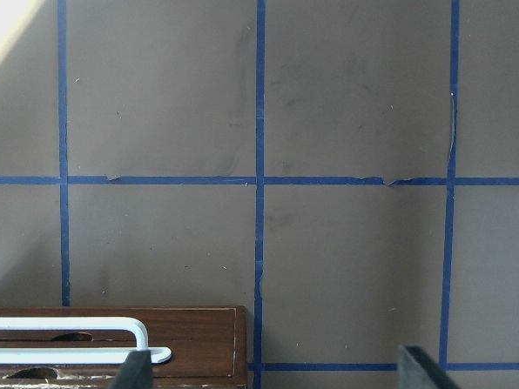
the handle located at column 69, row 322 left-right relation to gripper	left
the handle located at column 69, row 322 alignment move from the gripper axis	left: 164 mm, down: 59 mm
